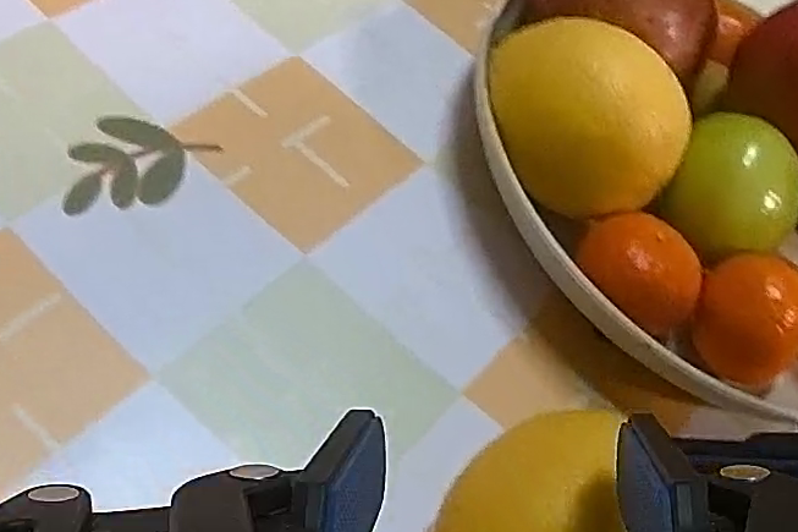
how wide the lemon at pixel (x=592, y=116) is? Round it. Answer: 2 in.
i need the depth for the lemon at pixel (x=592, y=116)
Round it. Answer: 10 in.
